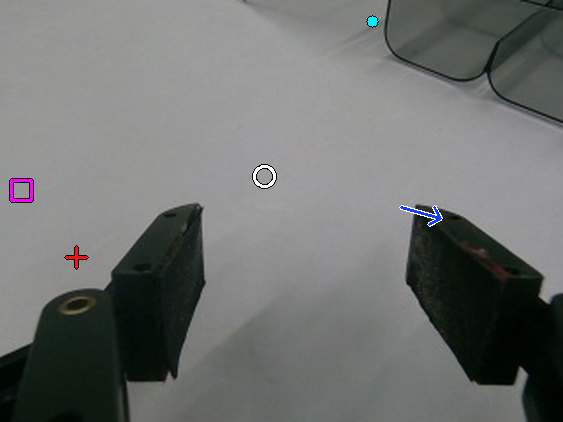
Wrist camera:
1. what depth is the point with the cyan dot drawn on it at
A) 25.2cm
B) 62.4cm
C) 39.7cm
A
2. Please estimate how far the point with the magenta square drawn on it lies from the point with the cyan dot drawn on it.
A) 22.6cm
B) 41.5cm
A
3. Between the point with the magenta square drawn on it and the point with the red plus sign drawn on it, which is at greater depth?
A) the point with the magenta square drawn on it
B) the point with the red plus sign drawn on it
A
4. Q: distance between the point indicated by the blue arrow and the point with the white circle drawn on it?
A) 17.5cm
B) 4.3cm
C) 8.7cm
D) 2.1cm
C
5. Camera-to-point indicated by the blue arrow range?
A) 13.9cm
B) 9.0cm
B
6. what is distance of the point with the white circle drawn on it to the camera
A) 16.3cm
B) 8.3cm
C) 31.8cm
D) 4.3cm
A
